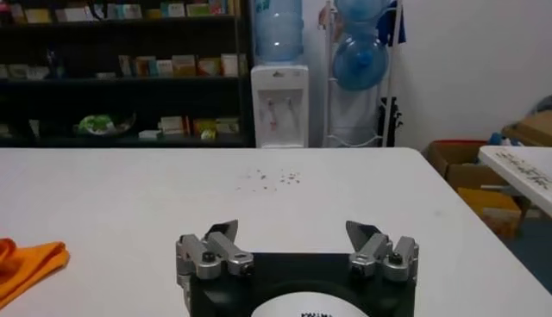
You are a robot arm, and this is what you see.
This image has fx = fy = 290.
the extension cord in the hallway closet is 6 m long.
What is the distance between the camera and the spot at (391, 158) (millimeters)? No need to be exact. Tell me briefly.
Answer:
It's about 610 millimetres away.
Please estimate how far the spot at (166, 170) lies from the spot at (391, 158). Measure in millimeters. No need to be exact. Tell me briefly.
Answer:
Roughly 482 millimetres in a straight line.
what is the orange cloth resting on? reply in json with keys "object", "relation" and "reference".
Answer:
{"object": "orange cloth", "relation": "on", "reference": "white table"}
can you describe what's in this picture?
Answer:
a robot gripper reaches over a white table with an orange cloth on it and some small dark specks, with dark shelves of small boxes, a water dispenser and a rack of big blue bottles behind.
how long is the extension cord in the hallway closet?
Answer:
6 m long
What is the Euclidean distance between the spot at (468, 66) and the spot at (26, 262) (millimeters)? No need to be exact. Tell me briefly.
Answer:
I get 2103 millimetres.
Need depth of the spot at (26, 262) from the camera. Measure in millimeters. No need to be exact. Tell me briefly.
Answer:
I'd estimate 357 millimetres.
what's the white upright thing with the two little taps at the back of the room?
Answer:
it's a water dispenser.
